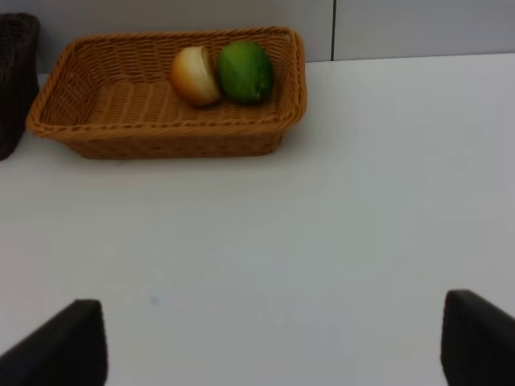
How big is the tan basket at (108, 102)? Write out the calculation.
True size ≈ 27.8 cm
Edge pixels: (33, 102), (306, 89)
Size in pixels = √((306 - 33)² + (102 - 89)²) = 273 px
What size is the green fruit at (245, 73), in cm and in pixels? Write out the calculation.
True size ≈ 6.7 cm
Edge pixels: (245, 41), (245, 103)
Size in pixels = 103 - 41 = 62 px
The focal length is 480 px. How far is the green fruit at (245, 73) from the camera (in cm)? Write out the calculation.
Distance = focal length × true size / size in pixels = 480 × 6.7 / 62 = 51.9 cm
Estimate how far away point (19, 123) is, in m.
0.543
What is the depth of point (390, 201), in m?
0.456
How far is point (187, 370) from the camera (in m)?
0.358
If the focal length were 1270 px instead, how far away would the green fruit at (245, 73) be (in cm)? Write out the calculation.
Distance = focal length × true size / size in pixels = 1270 × 6.7 / 62 = 137.2 cm
